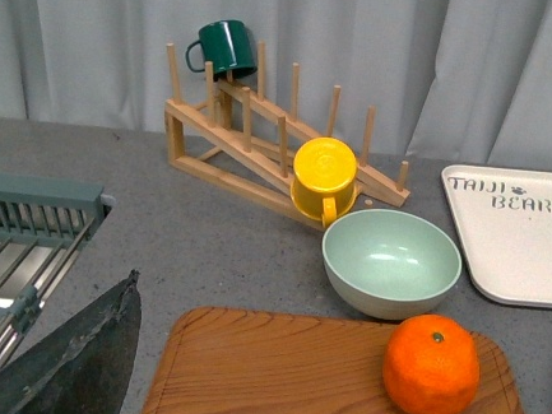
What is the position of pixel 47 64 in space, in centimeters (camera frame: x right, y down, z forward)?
(-34.1, -21.4, 77.5)

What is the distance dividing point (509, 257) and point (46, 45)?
0.698 metres

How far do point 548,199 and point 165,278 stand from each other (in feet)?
1.719

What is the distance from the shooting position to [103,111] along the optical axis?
819 millimetres

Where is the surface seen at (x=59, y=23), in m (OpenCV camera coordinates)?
(-0.309, -0.262, 0.738)

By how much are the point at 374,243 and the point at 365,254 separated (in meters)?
0.015

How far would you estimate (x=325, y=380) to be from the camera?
422 millimetres

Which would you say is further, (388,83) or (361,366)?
(388,83)

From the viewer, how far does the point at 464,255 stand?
1.867ft

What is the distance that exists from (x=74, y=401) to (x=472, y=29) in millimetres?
698

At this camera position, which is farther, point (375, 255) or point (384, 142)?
point (384, 142)

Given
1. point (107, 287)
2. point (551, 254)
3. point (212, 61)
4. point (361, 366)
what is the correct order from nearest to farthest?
point (361, 366), point (107, 287), point (551, 254), point (212, 61)

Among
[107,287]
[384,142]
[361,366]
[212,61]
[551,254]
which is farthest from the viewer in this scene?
[384,142]

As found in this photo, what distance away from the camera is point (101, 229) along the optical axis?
0.610m

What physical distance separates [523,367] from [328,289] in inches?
7.79

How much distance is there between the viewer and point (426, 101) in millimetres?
724

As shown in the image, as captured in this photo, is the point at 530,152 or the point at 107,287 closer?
the point at 107,287

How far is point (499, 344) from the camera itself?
476mm

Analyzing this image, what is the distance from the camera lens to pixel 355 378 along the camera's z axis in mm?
424

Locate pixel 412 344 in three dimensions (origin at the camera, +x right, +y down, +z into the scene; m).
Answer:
(0.101, 0.102, 0.372)

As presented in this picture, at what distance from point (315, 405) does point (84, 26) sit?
0.618 m

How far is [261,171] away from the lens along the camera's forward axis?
62.3 cm

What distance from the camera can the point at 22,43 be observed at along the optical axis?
791 mm
